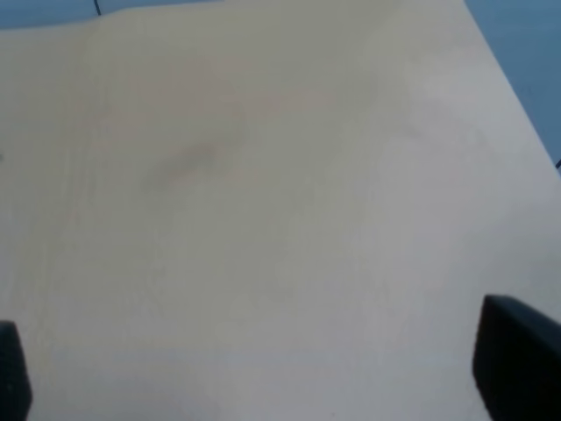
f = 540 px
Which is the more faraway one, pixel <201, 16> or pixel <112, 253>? pixel <201, 16>
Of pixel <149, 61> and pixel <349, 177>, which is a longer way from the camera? pixel <149, 61>
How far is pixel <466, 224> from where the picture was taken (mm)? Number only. 437
